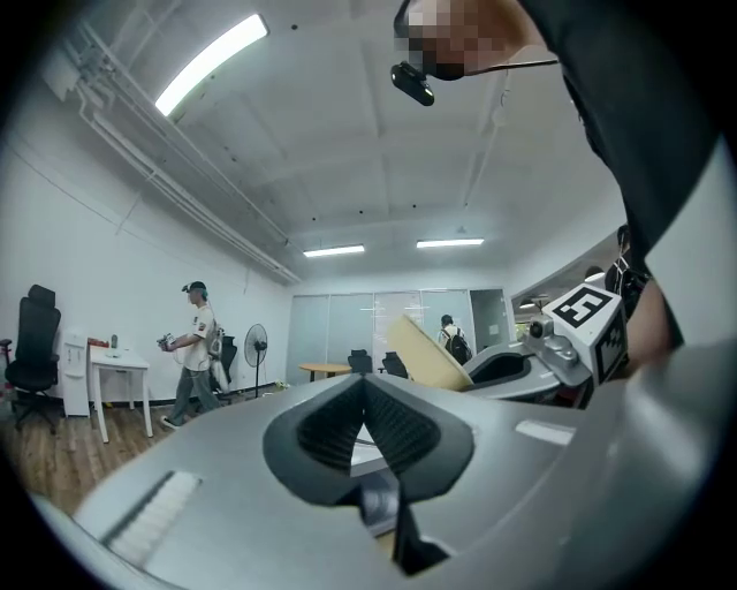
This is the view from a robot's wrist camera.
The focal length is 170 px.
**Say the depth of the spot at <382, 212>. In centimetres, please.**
347.1 centimetres

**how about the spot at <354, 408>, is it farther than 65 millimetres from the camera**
Yep

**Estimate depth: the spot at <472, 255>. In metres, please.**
4.437 metres

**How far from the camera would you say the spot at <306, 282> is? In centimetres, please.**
480.8 centimetres

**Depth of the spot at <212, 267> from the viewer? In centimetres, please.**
259.9 centimetres

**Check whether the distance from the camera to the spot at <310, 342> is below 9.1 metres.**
Yep

